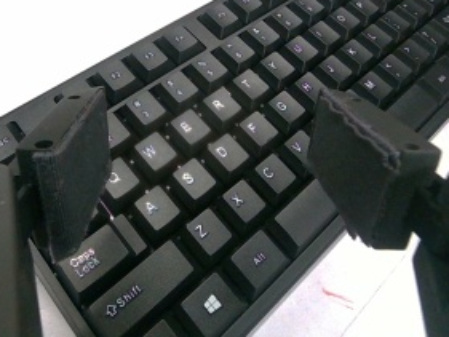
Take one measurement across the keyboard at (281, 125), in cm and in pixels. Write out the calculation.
Real span ~ 13.3 cm
Opposite edges: (211, 1), (341, 231)
Span in pixels = sqrt((341 - 211)**2 + (231 - 1)**2) = 264 px
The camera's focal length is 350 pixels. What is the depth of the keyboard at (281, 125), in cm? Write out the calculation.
Depth = focal length * real span / span in pixels = 350 * 13.3 / 264 = 17.6 cm
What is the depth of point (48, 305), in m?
0.128
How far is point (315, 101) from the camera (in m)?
0.162
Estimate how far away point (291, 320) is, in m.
0.135
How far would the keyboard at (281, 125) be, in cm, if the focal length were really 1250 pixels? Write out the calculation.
Depth = focal length * real span / span in pixels = 1250 * 13.3 / 264 = 63.0 cm
